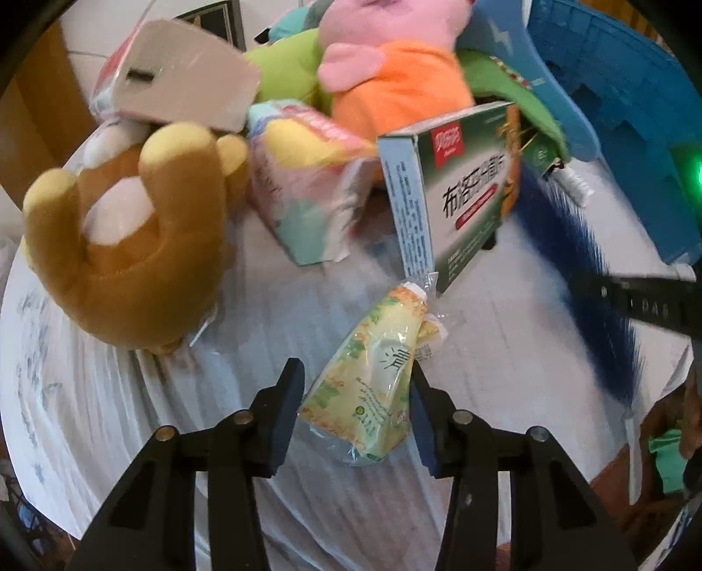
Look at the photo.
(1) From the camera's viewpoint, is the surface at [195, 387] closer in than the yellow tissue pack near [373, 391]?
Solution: no
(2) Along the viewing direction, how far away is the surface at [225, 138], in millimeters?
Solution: 105 millimeters
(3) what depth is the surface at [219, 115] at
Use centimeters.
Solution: 11.0 centimeters
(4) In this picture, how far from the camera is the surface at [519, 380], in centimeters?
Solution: 13.5 centimeters
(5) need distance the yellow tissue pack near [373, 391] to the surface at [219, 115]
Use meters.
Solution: 0.157 meters
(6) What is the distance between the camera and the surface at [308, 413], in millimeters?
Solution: 103 millimeters
